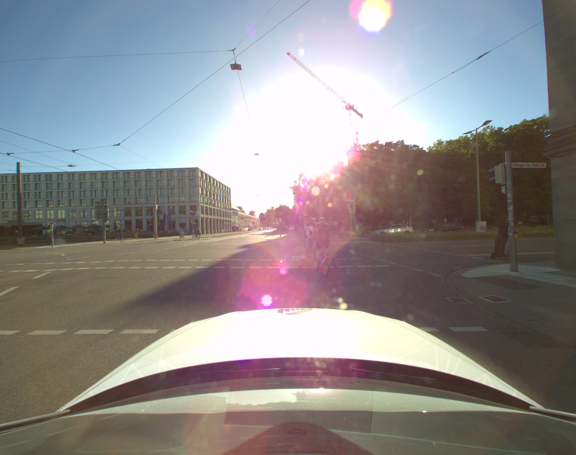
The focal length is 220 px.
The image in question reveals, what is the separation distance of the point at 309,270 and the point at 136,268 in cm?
660

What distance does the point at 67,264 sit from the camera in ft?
33.8

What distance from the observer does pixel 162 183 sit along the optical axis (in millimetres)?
75088

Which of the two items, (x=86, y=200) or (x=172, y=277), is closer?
(x=172, y=277)

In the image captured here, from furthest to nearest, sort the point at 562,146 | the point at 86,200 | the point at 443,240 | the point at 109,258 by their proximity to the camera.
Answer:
the point at 86,200
the point at 443,240
the point at 109,258
the point at 562,146

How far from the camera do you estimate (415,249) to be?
11915mm

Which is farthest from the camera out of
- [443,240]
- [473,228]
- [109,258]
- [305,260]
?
[473,228]

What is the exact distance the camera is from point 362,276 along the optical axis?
6454mm

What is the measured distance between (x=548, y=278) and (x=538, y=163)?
11.2ft

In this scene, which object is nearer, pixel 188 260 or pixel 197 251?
pixel 188 260

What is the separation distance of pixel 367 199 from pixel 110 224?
84477mm

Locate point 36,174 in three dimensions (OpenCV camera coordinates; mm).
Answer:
(-86319, -17933, 76217)

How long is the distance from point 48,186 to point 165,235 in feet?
175

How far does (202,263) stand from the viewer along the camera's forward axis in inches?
363

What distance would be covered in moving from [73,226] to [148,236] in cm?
4267

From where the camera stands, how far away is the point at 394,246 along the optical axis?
540 inches

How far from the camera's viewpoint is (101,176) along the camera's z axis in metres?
76.0

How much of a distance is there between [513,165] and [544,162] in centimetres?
84

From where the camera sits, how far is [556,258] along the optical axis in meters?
5.99

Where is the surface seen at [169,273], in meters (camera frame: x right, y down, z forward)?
(-3.93, 1.52, 7.29)

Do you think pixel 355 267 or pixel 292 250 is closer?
pixel 355 267

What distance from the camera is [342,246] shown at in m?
14.8

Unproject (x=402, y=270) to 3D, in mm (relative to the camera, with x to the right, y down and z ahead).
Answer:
(3795, 1406, 7070)
